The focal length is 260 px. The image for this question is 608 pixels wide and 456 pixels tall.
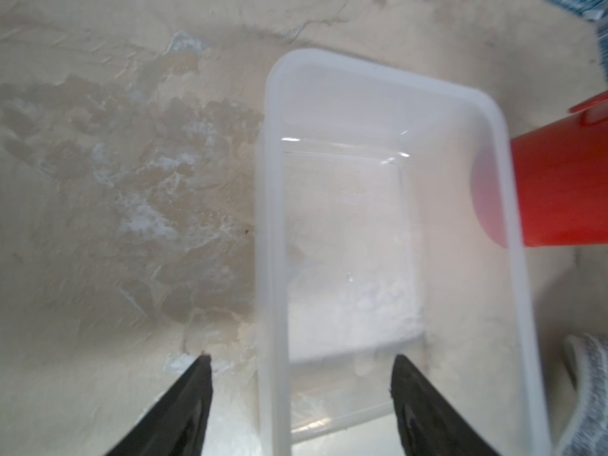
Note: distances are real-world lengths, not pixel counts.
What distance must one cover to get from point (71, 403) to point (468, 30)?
386 mm

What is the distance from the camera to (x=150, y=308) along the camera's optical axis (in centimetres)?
12.9

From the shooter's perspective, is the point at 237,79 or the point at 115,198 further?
the point at 237,79

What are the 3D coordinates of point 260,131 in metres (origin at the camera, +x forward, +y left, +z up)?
(0.159, 0.027, 0.057)

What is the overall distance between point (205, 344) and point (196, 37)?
16.7cm

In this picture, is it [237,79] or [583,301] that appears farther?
[583,301]

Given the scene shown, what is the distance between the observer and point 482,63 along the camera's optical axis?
243 mm

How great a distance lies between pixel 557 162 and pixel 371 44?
153mm

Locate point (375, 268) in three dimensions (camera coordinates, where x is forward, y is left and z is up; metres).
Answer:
(0.176, -0.049, -0.026)

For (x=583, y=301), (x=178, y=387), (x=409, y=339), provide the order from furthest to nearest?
(x=583, y=301) → (x=409, y=339) → (x=178, y=387)

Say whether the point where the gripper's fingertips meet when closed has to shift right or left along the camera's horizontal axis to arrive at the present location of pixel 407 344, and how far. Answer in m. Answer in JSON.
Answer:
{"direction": "right", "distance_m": 0.072}

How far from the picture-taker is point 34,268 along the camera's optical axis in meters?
0.116

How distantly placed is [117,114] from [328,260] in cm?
14.1

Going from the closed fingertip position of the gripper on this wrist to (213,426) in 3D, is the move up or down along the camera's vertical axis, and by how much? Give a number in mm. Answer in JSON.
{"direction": "down", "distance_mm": 47}

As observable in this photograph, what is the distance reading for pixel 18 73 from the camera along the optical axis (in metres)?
0.121

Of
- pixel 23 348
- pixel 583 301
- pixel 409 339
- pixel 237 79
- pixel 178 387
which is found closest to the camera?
pixel 178 387

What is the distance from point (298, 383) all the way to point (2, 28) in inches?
8.96

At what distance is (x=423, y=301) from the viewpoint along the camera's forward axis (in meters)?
0.186

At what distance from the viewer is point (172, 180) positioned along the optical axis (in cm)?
13.9

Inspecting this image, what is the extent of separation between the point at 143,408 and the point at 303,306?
0.090m

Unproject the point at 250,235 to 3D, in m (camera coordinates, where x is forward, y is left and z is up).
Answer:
(0.150, 0.031, -0.004)

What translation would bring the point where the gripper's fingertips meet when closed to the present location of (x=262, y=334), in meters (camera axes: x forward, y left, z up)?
(0.050, 0.023, -0.008)

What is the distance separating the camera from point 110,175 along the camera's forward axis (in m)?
0.130

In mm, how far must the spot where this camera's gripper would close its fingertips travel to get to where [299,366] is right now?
60

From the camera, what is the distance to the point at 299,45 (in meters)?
0.175

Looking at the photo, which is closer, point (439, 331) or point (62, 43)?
point (62, 43)

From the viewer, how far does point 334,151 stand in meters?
0.173
